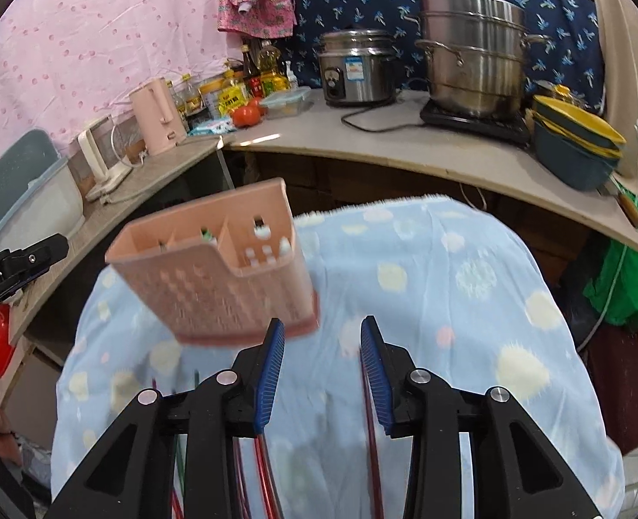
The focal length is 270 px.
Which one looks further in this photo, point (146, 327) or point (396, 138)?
point (396, 138)

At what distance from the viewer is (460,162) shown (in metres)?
0.44

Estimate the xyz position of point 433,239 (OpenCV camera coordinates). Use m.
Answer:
(0.137, -0.024, 0.305)

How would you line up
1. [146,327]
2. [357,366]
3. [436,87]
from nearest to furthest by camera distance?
[357,366], [146,327], [436,87]

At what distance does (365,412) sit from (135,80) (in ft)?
3.60

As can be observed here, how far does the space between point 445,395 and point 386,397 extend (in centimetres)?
1.8

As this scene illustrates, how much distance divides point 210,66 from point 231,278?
44.46 inches

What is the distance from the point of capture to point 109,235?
1.684 feet

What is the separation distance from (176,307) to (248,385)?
20.6 cm

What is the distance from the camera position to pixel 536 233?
18.91 inches

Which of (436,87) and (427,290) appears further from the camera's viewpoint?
(436,87)

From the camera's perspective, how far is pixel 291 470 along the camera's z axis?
181 mm

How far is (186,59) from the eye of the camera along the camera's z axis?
0.76m

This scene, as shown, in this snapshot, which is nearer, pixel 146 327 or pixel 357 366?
pixel 357 366

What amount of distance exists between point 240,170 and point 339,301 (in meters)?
0.72

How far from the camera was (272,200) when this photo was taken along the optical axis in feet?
0.75

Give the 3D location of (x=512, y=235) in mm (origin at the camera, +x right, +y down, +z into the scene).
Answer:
(249, -31, 284)

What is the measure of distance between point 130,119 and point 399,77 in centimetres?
101.4

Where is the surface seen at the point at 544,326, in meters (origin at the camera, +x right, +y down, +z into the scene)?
(0.242, 0.072, 0.208)

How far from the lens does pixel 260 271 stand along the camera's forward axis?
209 millimetres

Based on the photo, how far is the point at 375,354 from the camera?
9.3cm

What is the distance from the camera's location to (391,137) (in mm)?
546

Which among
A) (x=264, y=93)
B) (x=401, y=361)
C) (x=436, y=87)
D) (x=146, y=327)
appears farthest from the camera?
(x=264, y=93)
